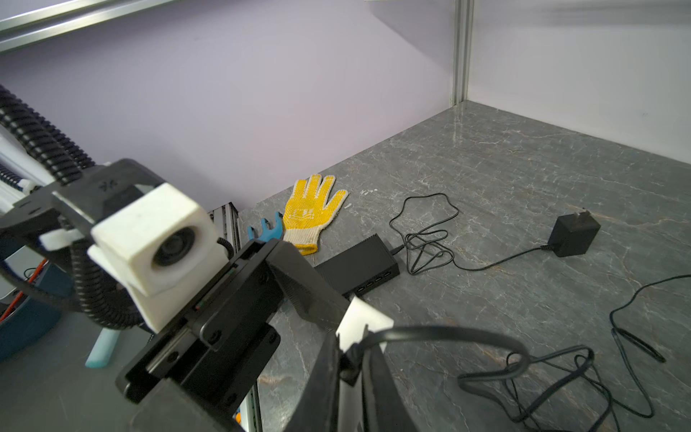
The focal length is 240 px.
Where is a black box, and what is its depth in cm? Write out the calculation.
Pixel: (363, 266)
Edge pixels: (347, 249), (369, 290)
Apparent size = sqrt((369 - 347)**2 + (290 - 249)**2) = 47 px
True size ~ 6.7 cm
Distance = focal length * true size / apparent size = 240 * 6.7 / 47 = 34.2 cm
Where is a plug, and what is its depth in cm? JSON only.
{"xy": [574, 230], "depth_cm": 29.4}
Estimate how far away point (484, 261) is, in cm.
34.6
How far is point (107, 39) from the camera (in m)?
0.398
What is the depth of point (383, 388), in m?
0.066
